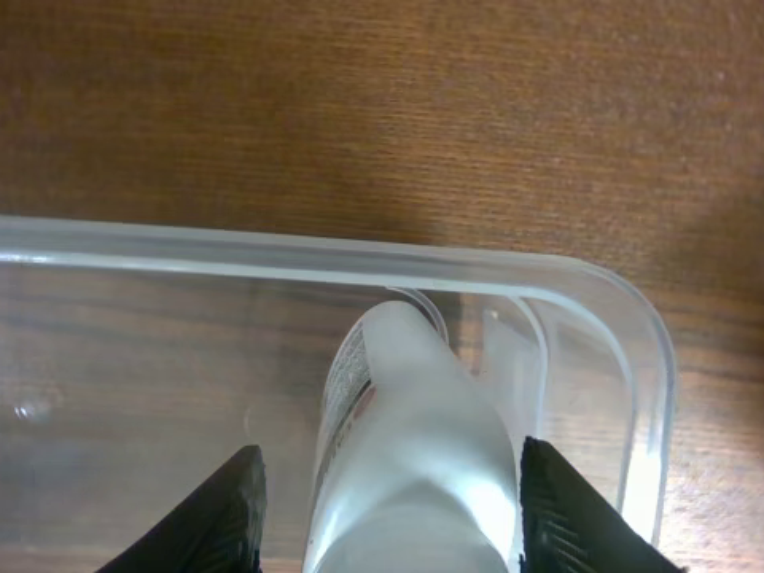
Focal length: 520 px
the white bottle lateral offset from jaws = Right by 0.7 centimetres.
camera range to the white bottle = 7.7 centimetres.
